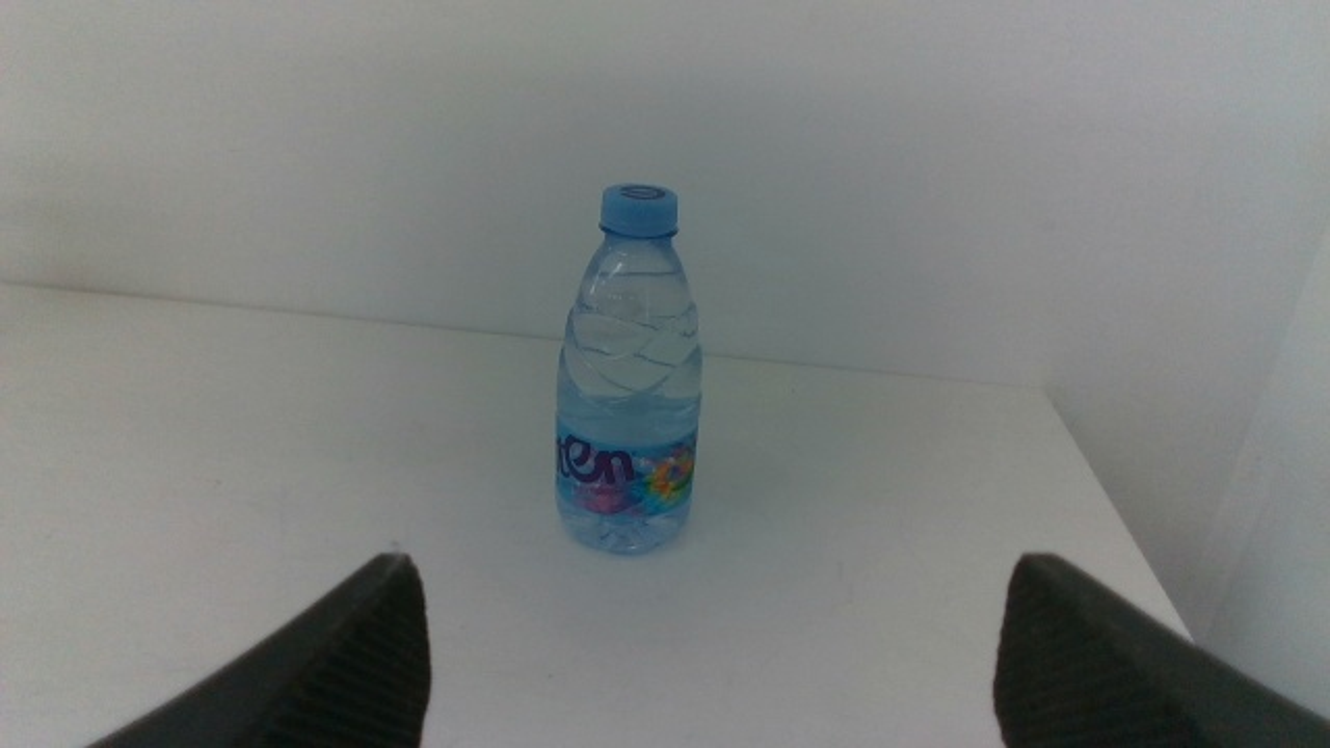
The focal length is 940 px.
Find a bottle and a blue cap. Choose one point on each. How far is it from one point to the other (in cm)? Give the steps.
Bottle: at (630, 356), depth ~ 39.7 cm
Blue cap: at (639, 206), depth ~ 37.9 cm
Difference across the image ~ 6.0 cm
Depth difference = 39.7 - 37.9 = 1.8 cm
Straight-line distance = sqrt(difference across the image**2 + depth difference**2) = sqrt(6.0**2 + 1.8**2) = 6.3 cm
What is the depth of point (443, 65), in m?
0.601
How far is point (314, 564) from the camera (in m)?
0.417
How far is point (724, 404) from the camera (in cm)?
59.7
